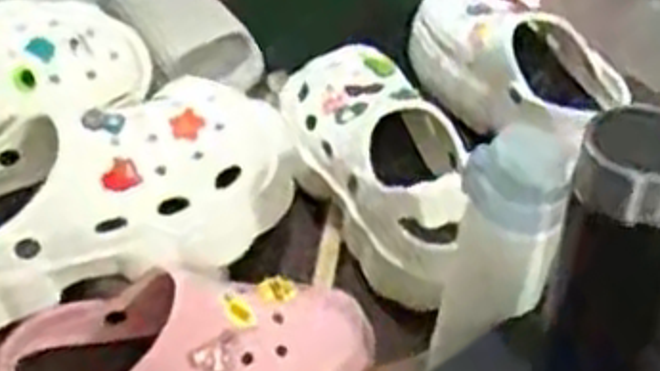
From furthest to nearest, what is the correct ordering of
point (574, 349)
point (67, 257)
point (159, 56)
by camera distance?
point (159, 56) > point (67, 257) > point (574, 349)

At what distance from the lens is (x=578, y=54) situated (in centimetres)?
105.8

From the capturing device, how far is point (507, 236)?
77.1cm

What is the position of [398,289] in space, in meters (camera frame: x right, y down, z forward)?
(0.051, 0.078, 0.929)

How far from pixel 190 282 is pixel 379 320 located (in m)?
0.197

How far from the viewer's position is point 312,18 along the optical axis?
1416 millimetres

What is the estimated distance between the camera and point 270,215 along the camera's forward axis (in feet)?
2.786

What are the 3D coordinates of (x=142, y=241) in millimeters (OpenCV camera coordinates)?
(-121, 37, 823)

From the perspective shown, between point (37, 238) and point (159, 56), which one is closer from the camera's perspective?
point (37, 238)

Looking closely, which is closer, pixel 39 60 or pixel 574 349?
pixel 574 349

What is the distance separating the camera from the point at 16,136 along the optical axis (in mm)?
854

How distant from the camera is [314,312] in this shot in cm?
84.3

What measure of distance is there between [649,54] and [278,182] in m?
0.875

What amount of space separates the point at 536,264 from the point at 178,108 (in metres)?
0.263

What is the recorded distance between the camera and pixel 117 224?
81.2cm

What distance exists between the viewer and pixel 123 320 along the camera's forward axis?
0.836m

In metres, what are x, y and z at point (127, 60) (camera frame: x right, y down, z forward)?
(-0.147, -0.091, 0.920)

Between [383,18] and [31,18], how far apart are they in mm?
619

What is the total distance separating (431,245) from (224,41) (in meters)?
0.354

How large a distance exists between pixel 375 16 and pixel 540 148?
29.39 inches

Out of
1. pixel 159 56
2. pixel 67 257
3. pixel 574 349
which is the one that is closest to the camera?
pixel 574 349

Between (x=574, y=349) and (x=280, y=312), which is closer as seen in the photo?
(x=574, y=349)

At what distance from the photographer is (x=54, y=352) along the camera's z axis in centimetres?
83.5
